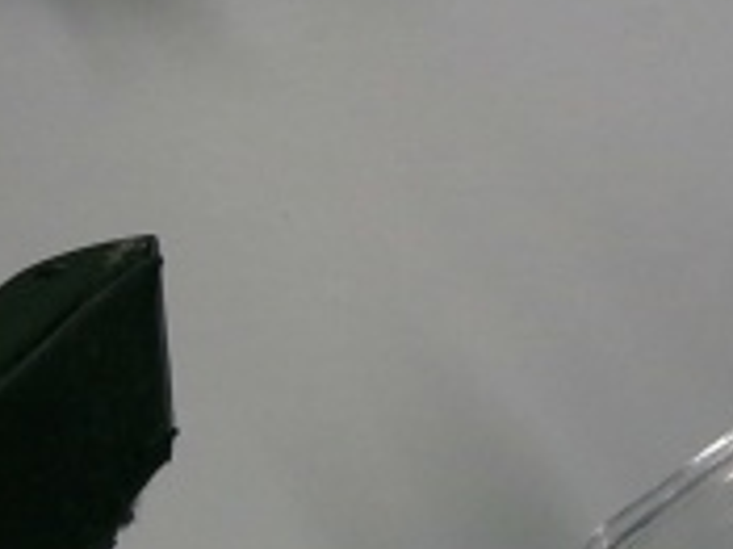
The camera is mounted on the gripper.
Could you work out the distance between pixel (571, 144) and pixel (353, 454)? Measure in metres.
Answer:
0.098
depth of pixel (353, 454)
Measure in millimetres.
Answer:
199
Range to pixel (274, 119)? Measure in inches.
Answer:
10.6
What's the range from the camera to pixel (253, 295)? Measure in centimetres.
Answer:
23.2
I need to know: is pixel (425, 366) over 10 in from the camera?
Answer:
No
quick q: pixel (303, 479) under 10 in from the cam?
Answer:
Yes
